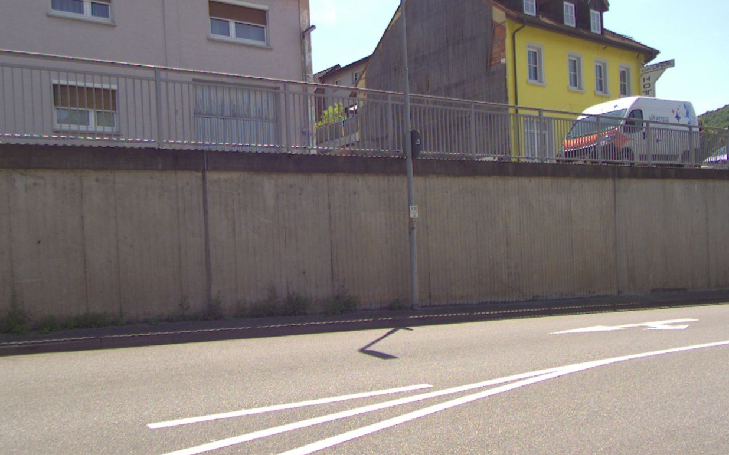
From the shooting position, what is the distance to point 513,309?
41.3ft

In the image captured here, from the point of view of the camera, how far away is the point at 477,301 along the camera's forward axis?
13075mm

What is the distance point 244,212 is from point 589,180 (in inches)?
405

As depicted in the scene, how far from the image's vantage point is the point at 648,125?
1949 cm

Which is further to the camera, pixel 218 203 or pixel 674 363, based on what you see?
pixel 218 203

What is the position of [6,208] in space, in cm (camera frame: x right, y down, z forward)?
(-505, -27, 766)

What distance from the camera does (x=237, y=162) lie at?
9824 millimetres

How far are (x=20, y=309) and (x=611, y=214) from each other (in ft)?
48.9

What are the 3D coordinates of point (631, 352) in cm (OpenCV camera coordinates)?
(356, 162, 832)

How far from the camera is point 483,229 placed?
1376cm

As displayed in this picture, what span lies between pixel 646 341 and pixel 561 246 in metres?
6.24

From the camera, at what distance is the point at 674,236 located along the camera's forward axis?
62.3 feet

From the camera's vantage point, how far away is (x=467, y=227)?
13.4 m

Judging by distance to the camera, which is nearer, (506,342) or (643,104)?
(506,342)

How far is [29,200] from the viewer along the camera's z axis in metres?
7.82

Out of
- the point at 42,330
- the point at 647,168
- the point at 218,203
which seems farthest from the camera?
the point at 647,168

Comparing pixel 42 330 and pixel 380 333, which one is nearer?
pixel 42 330

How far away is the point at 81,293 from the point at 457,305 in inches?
289

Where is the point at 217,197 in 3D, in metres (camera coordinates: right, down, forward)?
(-2.51, -0.49, 9.67)

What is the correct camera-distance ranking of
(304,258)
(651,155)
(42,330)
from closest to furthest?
(42,330) → (304,258) → (651,155)

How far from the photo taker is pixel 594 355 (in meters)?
7.99

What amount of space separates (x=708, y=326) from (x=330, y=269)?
6863 mm

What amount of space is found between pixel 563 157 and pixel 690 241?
479cm
